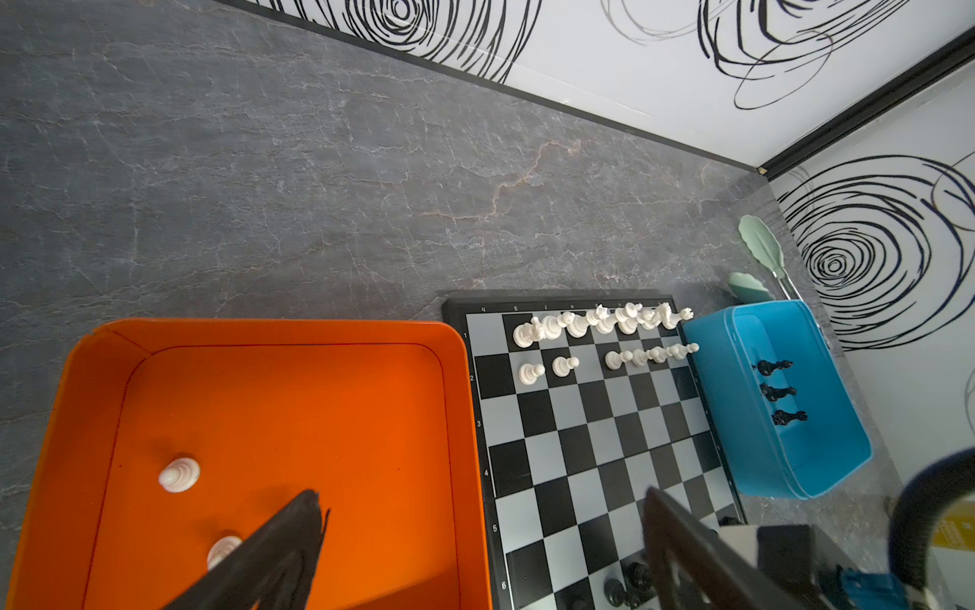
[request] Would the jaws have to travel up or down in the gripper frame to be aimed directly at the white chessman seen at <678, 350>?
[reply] Down.
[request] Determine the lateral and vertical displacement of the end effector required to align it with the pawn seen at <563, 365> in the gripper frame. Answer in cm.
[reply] Right: 6.9 centimetres, down: 7.9 centimetres.
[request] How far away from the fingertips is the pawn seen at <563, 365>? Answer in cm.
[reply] About 20.4 centimetres.
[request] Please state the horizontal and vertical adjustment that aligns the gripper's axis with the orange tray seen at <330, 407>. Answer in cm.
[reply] Left: 10.0 centimetres, down: 6.7 centimetres.
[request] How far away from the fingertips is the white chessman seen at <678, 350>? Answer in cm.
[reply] About 33.7 centimetres.
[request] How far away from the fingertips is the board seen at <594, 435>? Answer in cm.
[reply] About 22.2 centimetres.
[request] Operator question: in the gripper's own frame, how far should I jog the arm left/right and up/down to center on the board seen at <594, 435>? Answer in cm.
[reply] Right: 9.6 centimetres, down: 13.0 centimetres.
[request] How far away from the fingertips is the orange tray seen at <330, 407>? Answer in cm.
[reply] About 16.6 centimetres.
